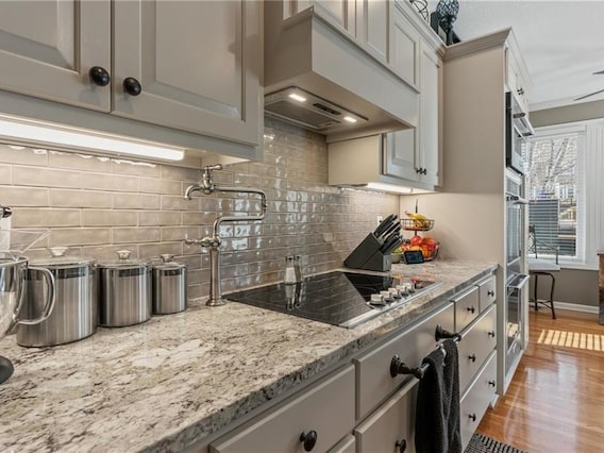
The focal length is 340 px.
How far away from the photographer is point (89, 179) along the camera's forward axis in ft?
3.26

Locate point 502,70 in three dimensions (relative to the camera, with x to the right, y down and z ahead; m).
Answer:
(1.31, -1.02, 2.27)

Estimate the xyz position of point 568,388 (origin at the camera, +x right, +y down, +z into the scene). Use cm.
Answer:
(190, 116, 248)

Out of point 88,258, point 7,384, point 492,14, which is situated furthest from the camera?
point 492,14

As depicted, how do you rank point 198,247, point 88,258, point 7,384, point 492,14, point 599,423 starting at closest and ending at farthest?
point 7,384, point 88,258, point 198,247, point 599,423, point 492,14

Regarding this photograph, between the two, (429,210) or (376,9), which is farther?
(429,210)

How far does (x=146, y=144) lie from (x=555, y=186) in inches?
205

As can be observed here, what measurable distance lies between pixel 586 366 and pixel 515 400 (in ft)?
3.36

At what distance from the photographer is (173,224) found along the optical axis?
3.99ft

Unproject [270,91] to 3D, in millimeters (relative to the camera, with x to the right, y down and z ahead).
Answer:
(-110, -469, 1202)

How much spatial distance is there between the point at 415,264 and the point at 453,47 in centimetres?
153

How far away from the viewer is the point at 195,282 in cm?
127

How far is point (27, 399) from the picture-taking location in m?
0.54

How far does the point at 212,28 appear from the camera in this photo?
94cm

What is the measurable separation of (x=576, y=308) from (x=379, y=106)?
4.68 metres

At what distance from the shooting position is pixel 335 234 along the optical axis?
205 cm

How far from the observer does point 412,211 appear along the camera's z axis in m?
2.70

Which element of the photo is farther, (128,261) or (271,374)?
(128,261)

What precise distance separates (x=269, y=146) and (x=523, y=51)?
9.98 ft

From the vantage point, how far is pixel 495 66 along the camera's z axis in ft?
7.54

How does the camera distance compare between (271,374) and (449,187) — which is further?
(449,187)

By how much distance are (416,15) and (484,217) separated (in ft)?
4.39

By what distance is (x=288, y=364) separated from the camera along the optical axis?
2.28 ft
